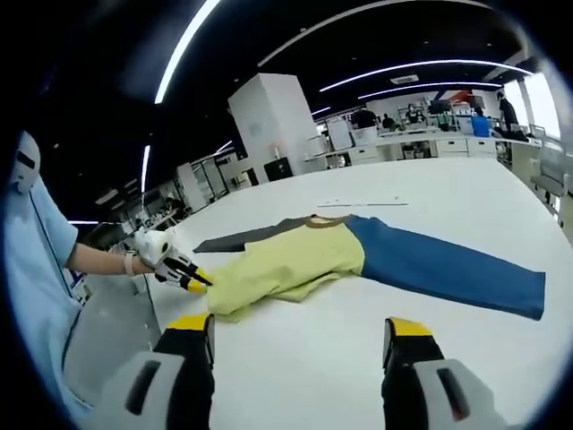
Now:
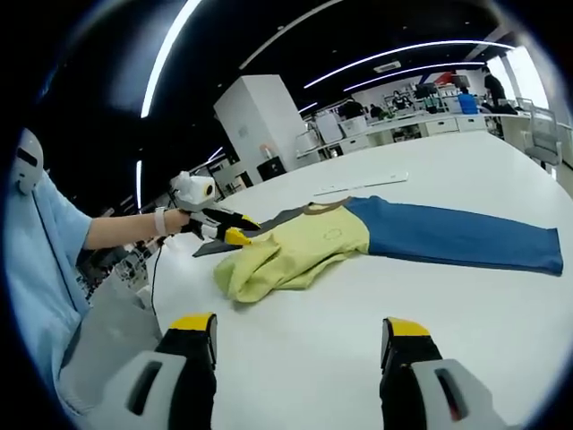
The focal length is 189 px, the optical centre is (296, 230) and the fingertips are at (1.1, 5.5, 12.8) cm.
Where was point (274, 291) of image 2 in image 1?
[269, 300]
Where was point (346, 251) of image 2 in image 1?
[340, 270]
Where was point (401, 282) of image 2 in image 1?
[388, 307]
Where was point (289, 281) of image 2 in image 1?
[284, 292]
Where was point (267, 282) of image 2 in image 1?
[263, 289]
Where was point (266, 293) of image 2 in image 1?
[261, 299]
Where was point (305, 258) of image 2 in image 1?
[302, 272]
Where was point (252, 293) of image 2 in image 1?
[249, 299]
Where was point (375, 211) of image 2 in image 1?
[373, 234]
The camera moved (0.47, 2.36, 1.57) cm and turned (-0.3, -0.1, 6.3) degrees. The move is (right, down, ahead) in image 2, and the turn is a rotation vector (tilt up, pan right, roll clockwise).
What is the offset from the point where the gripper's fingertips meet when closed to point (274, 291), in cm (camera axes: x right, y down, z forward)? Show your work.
Match in image 1: (269, 300)
Lens distortion: too large to triangulate
Depth ~ 27.2 cm
Right of the camera ~ -3.3 cm
Down from the camera ~ 9.2 cm
Offset = (right, down, depth) - fingertips = (-3.3, 9.2, 27.2) - (1.1, 5.5, 12.8) = (-4.4, 3.7, 14.4) cm
Would closing now pinch that exact spot? no
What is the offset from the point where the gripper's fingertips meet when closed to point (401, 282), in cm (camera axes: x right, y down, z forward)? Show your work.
Match in image 1: (388, 307)
Lens distortion: too large to triangulate
Depth ~ 18.4 cm
Right of the camera ~ 11.8 cm
Down from the camera ~ 5.9 cm
Offset = (right, down, depth) - fingertips = (11.8, 5.9, 18.4) - (1.1, 5.5, 12.8) = (10.7, 0.4, 5.6) cm
Would closing now pinch that exact spot? no
